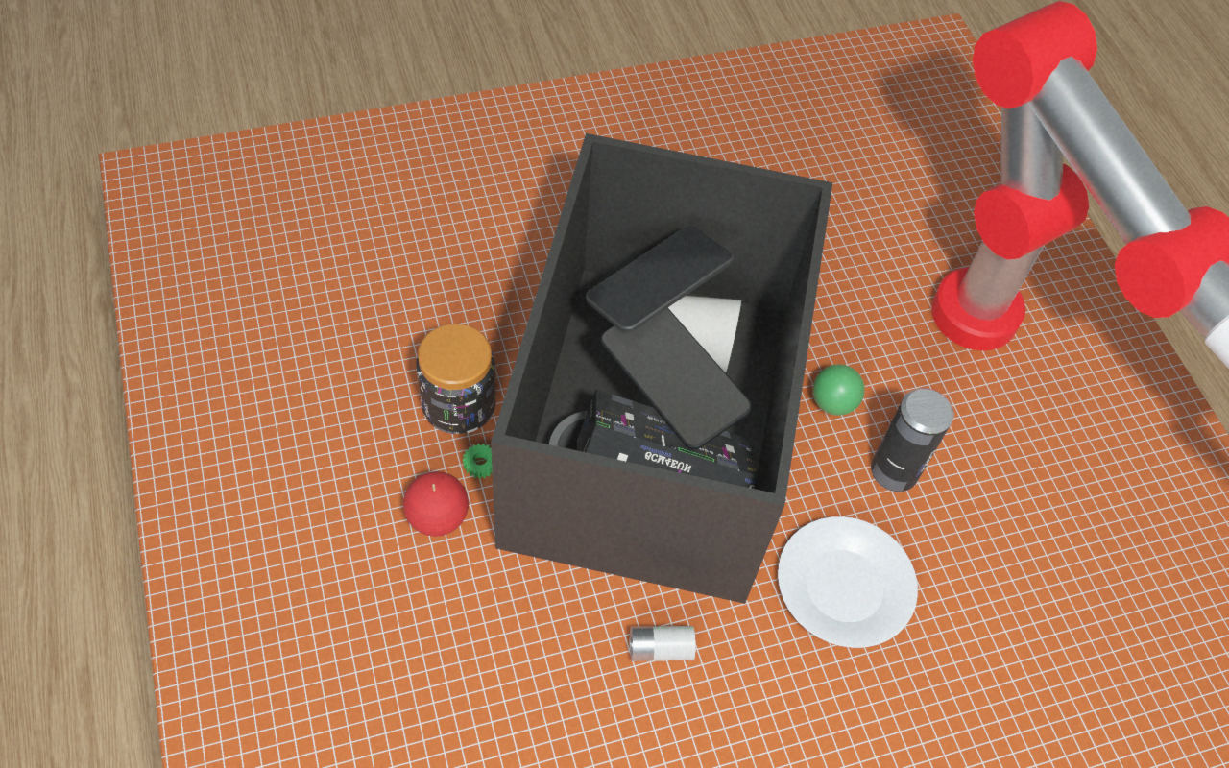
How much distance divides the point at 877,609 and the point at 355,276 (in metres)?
0.69

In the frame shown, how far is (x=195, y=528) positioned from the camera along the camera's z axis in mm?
1239

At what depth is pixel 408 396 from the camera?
4.391 ft

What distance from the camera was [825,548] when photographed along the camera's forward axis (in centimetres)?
126.6

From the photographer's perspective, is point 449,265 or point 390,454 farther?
point 449,265

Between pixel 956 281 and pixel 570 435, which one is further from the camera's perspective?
pixel 956 281

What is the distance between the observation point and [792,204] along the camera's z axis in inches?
50.24

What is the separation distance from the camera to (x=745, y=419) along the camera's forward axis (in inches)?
53.05

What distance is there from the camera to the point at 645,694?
117.7 cm

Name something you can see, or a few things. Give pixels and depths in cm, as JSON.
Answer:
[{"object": "ball", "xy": [838, 390], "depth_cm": 131.8}, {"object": "jar", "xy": [456, 378], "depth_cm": 123.3}]

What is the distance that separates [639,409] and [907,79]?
722mm

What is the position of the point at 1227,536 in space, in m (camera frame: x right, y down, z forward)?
(0.659, 0.163, 1.311)

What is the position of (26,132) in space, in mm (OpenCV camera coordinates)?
(-1285, -549, 2667)

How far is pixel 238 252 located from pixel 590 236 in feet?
1.36

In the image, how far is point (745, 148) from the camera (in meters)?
1.57

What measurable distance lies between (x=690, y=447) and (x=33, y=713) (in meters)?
1.41

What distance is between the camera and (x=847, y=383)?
4.325ft

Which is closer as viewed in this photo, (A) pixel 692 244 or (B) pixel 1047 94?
(B) pixel 1047 94
